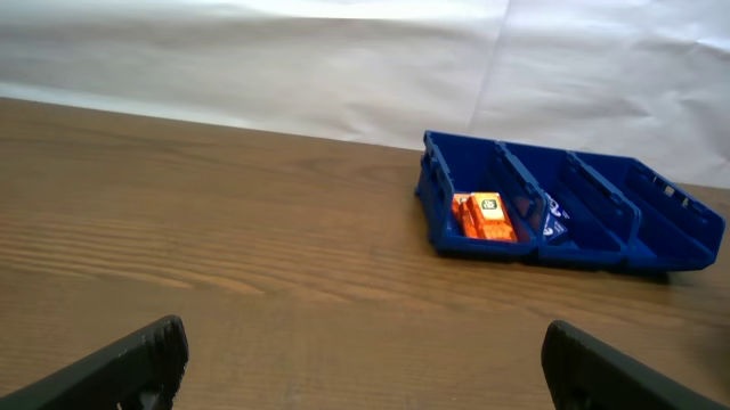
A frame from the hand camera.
lateral gap to the blue tray seen at (624, 204) (m): 0.260 to the right
fingertips to the blue tray seen at (624, 204) along approach axis (m): 0.289
